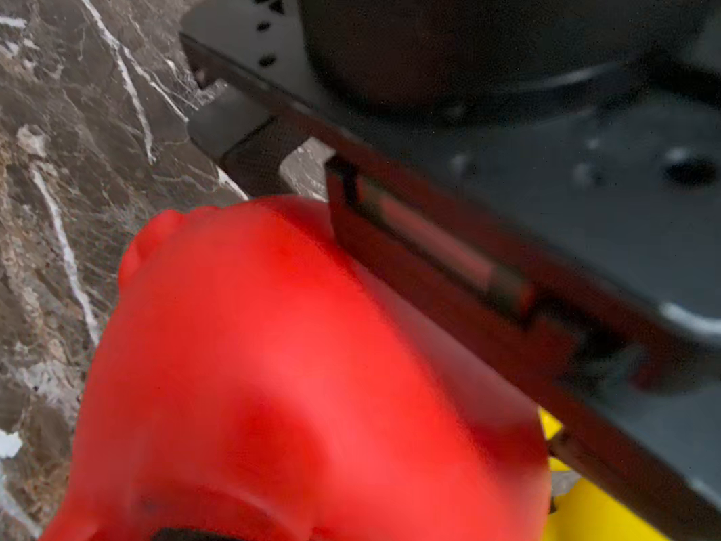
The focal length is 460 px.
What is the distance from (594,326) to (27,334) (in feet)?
0.481

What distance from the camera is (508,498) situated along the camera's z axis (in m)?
0.087

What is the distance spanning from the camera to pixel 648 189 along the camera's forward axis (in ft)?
0.190

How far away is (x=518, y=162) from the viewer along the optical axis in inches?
2.40

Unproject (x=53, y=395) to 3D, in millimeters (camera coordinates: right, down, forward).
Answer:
(-94, 36, 121)

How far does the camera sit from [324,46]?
0.067m

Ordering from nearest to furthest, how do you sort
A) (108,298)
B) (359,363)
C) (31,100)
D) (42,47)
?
(359,363), (108,298), (31,100), (42,47)

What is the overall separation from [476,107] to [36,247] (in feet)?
0.499

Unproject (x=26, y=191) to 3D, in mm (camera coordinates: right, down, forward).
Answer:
(-127, -29, 151)

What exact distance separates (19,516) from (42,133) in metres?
0.145

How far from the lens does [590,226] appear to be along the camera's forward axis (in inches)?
2.17

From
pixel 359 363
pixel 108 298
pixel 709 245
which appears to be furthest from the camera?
pixel 108 298

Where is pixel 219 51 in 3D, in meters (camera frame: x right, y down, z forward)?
(-0.027, -0.038, 0.084)

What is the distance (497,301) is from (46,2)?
0.281m

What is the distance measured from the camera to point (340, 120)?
6.9cm

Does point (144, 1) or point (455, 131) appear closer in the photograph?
point (455, 131)

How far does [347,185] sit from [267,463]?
0.139 feet

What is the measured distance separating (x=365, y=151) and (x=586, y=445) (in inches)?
1.87

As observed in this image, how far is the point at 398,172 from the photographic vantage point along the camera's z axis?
6.4 centimetres

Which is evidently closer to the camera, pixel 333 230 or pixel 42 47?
pixel 333 230

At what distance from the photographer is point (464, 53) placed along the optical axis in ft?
0.186

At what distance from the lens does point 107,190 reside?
182mm
